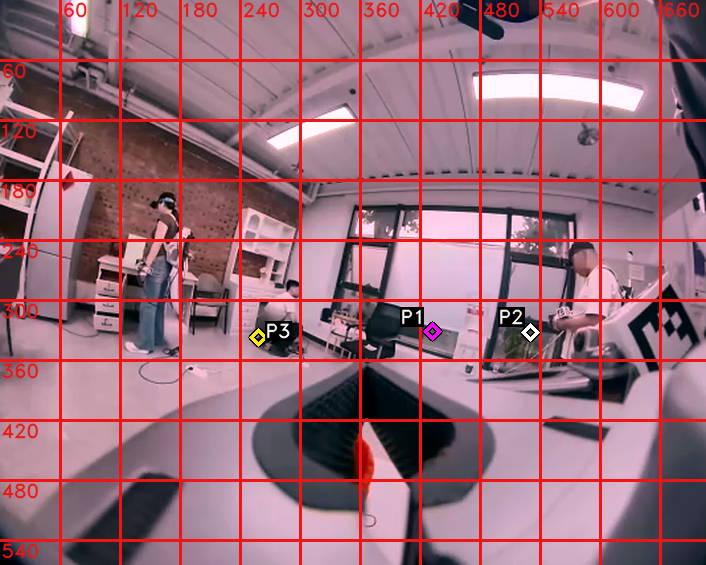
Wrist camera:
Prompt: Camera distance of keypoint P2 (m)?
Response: about 1.95 metres

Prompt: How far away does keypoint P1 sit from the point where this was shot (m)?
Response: about 2.63 metres

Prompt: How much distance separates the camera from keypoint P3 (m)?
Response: about 2.51 metres

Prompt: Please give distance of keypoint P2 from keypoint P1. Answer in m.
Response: about 1.31 metres

